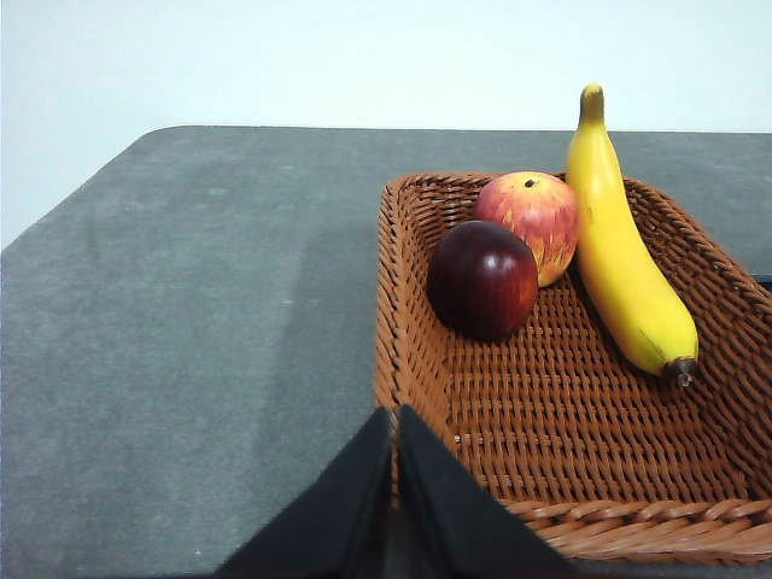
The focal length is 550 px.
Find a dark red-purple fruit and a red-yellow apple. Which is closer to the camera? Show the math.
Dark red-purple fruit: at (484, 276), depth ≈ 29.8 cm
Red-yellow apple: at (528, 202), depth ≈ 34.0 cm
Compare the depths: 29.8 < 34.0
Closer to the camera: dark red-purple fruit
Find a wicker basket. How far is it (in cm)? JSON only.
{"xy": [623, 465], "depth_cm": 25.4}
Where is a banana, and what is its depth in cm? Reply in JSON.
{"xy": [644, 314], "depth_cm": 29.3}
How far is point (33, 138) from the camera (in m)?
0.69
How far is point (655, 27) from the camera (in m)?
0.65
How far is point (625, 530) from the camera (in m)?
0.17
